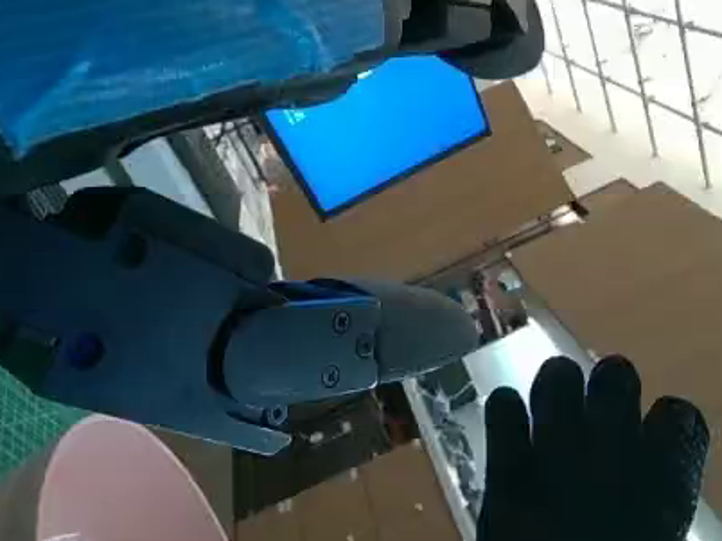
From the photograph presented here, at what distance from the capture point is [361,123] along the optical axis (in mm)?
1199

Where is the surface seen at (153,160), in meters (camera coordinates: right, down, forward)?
(-0.268, -0.142, 0.925)

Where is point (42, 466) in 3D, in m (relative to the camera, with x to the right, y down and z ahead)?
(-0.123, 0.076, 0.280)

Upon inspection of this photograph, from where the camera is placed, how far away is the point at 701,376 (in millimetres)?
2350

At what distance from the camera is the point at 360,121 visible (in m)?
1.196

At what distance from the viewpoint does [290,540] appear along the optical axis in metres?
2.463

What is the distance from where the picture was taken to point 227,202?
3.621 feet

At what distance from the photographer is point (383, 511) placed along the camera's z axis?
97.19 inches

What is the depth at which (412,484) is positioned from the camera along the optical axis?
254.5cm

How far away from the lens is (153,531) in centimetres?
38.1

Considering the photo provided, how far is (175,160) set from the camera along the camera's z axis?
3.216ft
